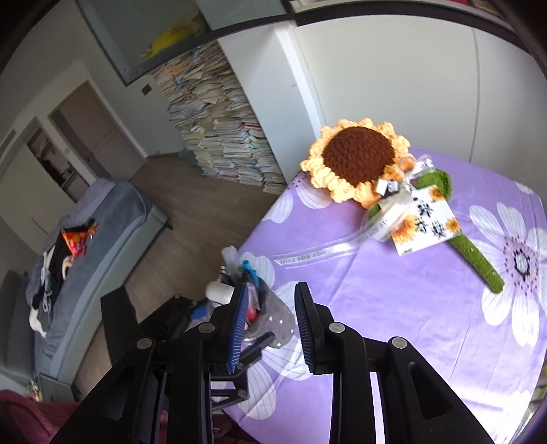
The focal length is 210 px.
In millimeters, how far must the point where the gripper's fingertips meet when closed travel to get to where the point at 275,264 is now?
193

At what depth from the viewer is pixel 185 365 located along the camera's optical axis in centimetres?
5.6

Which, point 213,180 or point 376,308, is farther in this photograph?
point 213,180

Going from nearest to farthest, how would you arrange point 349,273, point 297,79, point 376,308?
1. point 376,308
2. point 349,273
3. point 297,79

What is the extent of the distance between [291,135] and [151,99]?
1955 millimetres

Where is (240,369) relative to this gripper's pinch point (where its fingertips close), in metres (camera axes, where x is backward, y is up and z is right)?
(-0.032, -0.086, -0.029)

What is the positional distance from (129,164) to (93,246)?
2.71 meters

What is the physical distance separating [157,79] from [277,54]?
965 millimetres

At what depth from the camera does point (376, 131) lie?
0.31m

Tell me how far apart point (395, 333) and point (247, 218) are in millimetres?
1059

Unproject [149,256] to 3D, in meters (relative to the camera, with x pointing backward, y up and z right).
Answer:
(-1.334, -0.166, -0.879)

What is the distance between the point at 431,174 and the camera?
26.5 centimetres

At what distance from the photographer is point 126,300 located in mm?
135

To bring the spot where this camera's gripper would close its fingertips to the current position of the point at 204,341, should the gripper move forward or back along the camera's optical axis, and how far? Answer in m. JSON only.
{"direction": "back", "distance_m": 0.058}

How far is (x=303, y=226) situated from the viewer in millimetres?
347

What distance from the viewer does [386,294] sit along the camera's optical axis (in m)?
0.23

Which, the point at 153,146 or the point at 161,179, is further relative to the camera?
the point at 153,146

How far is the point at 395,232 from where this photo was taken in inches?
9.76

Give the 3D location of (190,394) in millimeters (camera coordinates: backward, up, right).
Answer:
(-45, -47, -24)

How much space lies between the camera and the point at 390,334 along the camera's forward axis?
202 mm

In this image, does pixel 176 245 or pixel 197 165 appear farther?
pixel 197 165

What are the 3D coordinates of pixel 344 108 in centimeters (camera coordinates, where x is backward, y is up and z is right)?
(-56.7, 40.4, 23.4)

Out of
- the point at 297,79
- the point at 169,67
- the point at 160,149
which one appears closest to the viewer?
the point at 297,79

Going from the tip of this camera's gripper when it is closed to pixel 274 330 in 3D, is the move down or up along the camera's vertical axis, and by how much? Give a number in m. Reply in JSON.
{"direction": "down", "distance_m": 0.064}

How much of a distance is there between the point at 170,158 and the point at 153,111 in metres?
0.74

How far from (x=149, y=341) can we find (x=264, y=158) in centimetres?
108.0

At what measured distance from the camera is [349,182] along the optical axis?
12.55 inches
